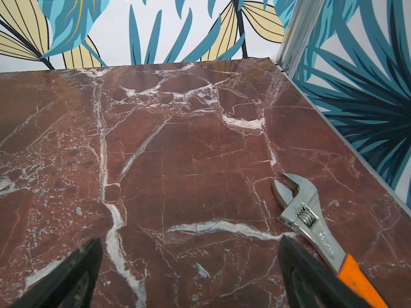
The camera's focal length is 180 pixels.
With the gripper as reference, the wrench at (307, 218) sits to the right.
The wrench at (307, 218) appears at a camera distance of 17.8 cm.
